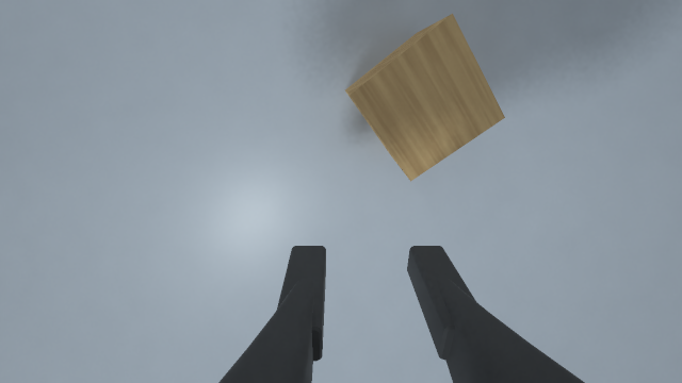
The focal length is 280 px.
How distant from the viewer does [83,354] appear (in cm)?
17.1

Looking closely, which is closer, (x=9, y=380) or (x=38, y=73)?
(x=38, y=73)

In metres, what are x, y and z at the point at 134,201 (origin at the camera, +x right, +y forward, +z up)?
(-0.100, 0.134, -0.005)

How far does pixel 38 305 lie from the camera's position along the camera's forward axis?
156 mm

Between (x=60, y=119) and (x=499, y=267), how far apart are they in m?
0.23

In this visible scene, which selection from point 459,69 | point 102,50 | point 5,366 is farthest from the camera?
point 5,366

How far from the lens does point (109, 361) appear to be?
0.17 metres

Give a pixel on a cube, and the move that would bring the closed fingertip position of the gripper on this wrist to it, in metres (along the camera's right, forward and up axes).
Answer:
[426,98], offset (0.019, 0.003, 0.049)

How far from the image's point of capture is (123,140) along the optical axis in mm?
123

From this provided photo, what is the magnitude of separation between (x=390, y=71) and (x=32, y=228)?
18.5 centimetres

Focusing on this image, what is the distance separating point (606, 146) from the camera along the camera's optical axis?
0.13 m

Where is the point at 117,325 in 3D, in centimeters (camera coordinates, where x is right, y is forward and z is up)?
(-13.2, 16.3, -7.9)

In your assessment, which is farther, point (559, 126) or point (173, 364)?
point (173, 364)

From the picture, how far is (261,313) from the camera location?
0.16 meters

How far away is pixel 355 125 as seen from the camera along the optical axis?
0.12 metres

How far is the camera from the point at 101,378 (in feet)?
0.59

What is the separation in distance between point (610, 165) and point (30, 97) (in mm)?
262

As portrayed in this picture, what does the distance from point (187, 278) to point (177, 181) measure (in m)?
0.06
